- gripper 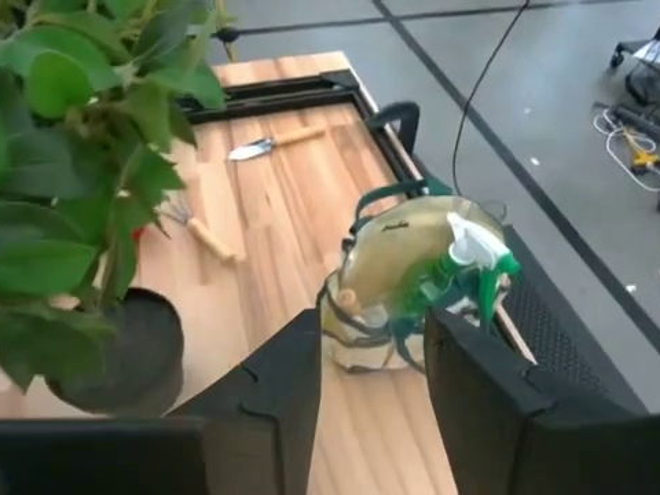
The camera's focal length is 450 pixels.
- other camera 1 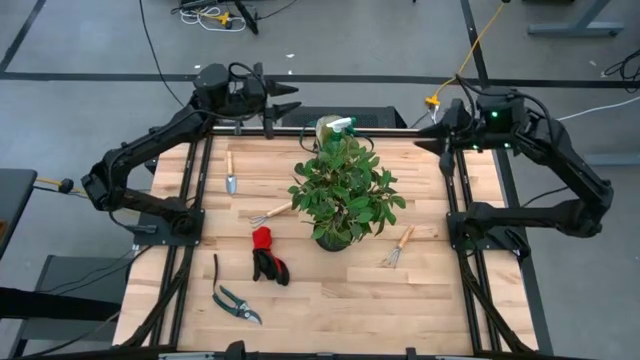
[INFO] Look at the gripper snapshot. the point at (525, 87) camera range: 8.1ft
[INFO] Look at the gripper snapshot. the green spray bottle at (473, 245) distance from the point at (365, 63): 7.9ft
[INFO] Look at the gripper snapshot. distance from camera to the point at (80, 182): 0.6ft
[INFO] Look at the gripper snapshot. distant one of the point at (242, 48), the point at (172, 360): the point at (242, 48)
